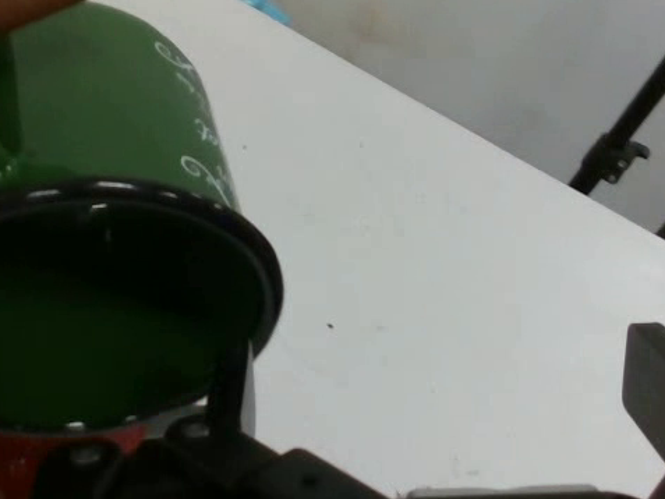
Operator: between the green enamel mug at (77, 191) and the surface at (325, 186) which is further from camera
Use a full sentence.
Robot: Of the pair the green enamel mug at (77, 191) and the surface at (325, 186), the one farther out is the surface at (325, 186).
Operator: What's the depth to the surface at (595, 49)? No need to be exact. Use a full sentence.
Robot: The range from the camera to the surface at (595, 49) is 97 centimeters.
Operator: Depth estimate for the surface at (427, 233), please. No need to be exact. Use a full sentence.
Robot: The distance between the camera and the surface at (427, 233) comes out to 54 centimeters.
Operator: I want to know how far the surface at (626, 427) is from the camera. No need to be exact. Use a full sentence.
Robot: In camera coordinates, the surface at (626, 427) has a depth of 49 centimeters.
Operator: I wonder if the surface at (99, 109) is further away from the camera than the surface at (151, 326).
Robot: Nope.
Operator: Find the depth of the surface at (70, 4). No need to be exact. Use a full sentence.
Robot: The camera is separated from the surface at (70, 4) by 16 centimeters.
